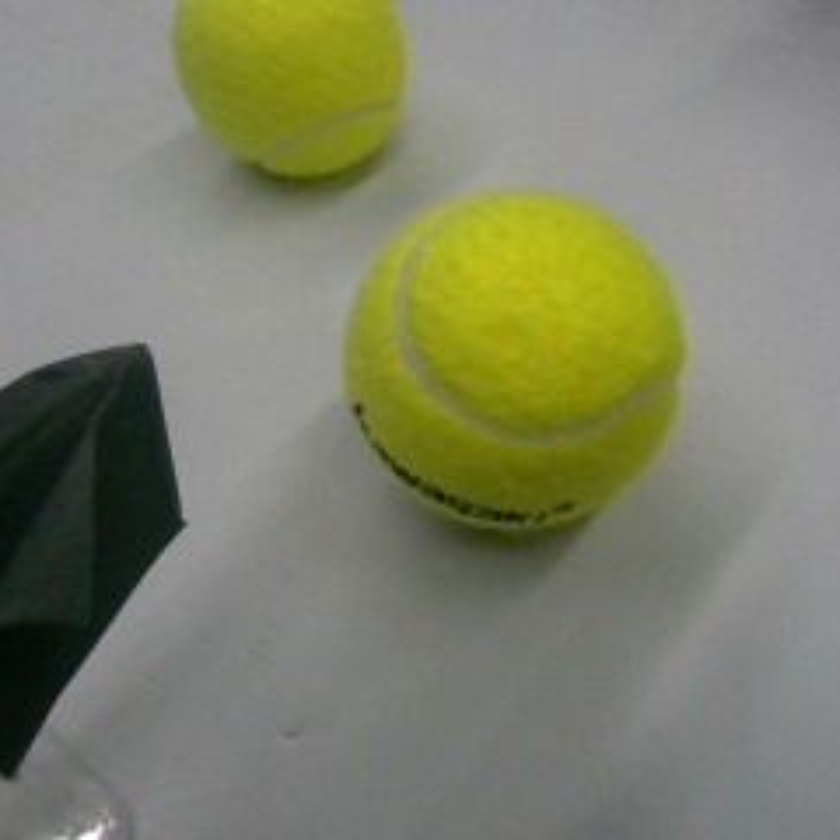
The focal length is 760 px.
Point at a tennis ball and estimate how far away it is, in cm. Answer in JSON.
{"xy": [516, 334], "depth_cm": 12.1}
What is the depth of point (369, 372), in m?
0.131
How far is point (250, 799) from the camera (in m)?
0.134
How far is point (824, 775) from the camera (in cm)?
13.6
